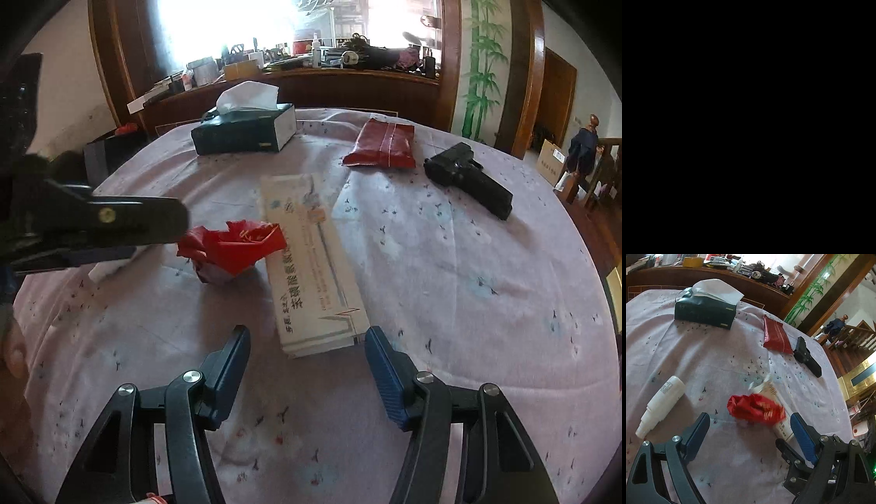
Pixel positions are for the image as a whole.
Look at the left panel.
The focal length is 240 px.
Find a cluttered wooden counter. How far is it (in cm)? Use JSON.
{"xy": [311, 73], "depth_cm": 44.6}
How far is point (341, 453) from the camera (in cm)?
9.3
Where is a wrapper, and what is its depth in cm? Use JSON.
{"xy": [234, 250], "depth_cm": 13.6}
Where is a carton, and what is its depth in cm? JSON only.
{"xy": [313, 263], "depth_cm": 14.5}
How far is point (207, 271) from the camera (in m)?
0.144
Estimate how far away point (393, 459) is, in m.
0.087
